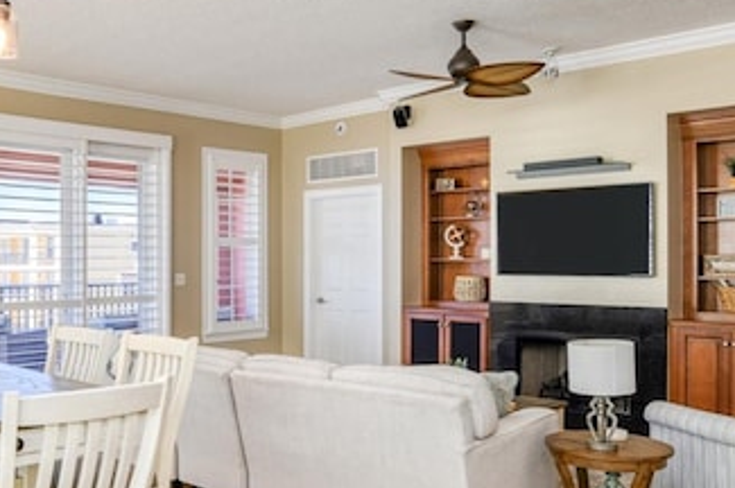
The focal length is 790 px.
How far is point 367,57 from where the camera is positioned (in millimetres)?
5862

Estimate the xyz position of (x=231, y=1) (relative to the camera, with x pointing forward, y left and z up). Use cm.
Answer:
(449, 78, 139)

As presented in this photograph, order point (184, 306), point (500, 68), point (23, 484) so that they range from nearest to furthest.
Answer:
point (23, 484) → point (500, 68) → point (184, 306)

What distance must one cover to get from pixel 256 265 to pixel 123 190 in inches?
66.8

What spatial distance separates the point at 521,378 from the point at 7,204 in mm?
4213

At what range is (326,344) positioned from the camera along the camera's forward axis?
25.6 feet

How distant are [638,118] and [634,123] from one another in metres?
0.04

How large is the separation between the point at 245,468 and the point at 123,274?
11.0ft

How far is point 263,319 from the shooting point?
311 inches

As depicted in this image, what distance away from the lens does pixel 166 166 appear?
6.97 m

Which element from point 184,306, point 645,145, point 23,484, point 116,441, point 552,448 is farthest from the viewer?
point 184,306

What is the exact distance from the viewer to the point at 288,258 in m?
8.06

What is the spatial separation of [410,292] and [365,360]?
0.76m

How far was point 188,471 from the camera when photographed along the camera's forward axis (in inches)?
160

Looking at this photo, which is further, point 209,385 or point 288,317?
point 288,317

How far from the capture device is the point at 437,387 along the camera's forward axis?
10.4ft

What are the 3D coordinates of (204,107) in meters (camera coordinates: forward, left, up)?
(7.31, 1.54, 1.28)

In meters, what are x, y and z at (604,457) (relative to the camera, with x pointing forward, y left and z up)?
(3.29, -0.91, -0.84)

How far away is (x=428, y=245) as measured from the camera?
7597 mm

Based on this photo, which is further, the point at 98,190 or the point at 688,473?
the point at 98,190

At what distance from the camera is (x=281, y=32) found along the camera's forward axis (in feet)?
16.9

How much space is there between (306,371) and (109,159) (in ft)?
12.7

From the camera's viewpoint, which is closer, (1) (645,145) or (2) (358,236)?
(1) (645,145)
